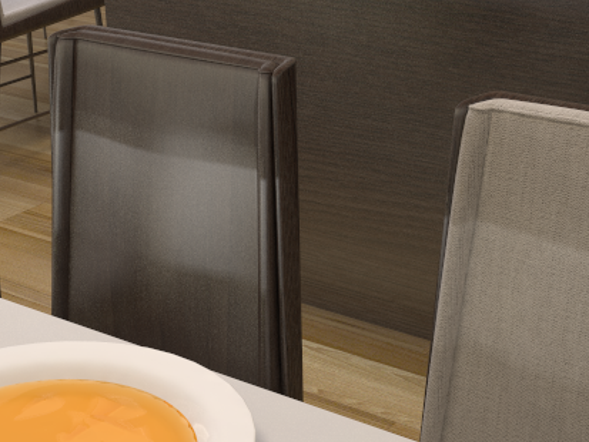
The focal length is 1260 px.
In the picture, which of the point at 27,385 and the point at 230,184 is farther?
the point at 230,184

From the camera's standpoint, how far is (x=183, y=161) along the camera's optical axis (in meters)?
1.54

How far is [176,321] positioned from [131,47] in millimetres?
347

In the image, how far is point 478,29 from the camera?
246 centimetres

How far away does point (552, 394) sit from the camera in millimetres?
1309

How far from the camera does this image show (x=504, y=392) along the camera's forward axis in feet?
4.44

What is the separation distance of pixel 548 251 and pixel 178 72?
1.66 ft

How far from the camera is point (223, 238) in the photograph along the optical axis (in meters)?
1.54

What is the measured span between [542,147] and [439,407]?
1.05ft

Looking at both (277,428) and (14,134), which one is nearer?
(277,428)

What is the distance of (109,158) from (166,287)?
0.18 metres

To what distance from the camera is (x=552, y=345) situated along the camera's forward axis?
130 cm

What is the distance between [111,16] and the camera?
9.90 ft

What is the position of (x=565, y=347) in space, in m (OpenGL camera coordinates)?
(0.28, -0.13, -1.29)

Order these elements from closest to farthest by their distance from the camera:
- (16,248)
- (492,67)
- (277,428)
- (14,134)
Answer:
(277,428) → (492,67) → (16,248) → (14,134)

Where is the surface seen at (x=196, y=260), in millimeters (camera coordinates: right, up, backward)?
(-122, -49, -1564)

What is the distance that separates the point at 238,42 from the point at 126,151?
1264mm

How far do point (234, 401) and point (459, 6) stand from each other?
1640 millimetres

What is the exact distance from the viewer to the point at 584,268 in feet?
4.13

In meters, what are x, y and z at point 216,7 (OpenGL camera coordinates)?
(-0.17, 0.47, -2.82)

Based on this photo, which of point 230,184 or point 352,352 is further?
point 352,352

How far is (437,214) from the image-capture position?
2651 millimetres

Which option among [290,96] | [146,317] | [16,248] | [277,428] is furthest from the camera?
[16,248]
